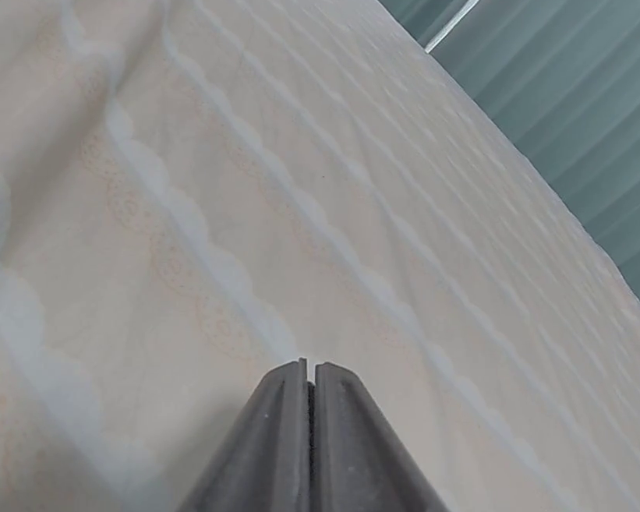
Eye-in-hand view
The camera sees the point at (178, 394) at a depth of 12.7 cm.
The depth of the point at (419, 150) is 41.9 cm.
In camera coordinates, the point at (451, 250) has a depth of 32.7 cm.
